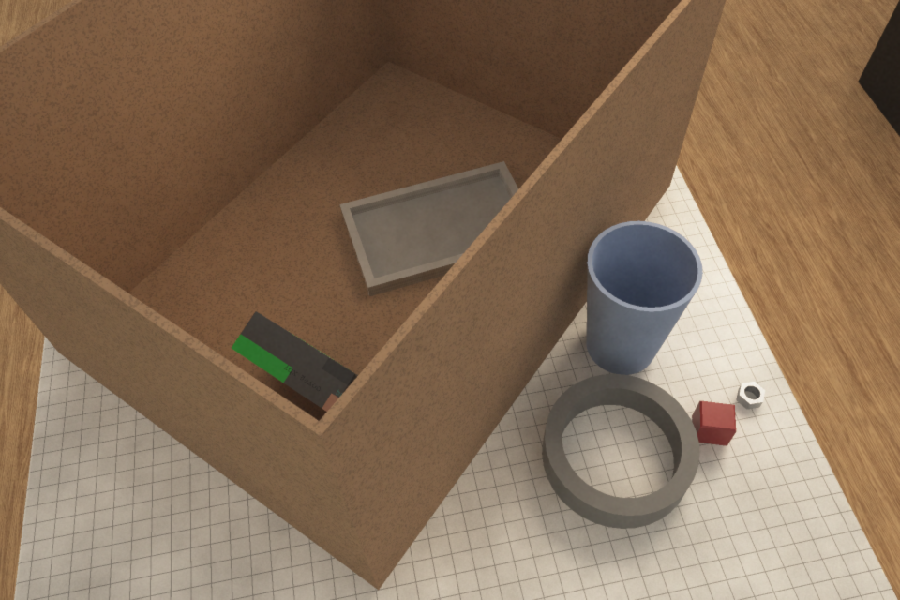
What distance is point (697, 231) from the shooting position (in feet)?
2.062

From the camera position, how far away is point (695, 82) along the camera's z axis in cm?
55.1

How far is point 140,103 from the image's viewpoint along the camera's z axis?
527 millimetres

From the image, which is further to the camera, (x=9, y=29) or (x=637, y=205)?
(x=9, y=29)

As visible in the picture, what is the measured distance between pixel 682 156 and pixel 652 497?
1.253 meters

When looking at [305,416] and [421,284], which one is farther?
[421,284]

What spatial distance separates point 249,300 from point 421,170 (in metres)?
0.186

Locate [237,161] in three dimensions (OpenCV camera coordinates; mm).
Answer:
(-174, -113, 638)

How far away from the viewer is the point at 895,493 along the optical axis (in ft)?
3.903

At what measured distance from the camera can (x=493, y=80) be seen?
0.686 m

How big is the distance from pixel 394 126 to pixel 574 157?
1.106 ft

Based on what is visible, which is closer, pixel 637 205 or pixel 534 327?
pixel 534 327

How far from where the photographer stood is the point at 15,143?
1.521 feet

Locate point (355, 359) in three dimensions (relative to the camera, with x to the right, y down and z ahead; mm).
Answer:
(-68, 43, 564)

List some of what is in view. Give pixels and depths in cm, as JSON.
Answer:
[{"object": "cup", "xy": [639, 279], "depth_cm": 54.6}, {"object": "block", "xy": [714, 423], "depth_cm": 50.6}]

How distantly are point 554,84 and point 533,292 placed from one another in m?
0.264

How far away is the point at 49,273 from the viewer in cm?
38.4

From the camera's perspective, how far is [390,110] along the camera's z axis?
2.344 feet
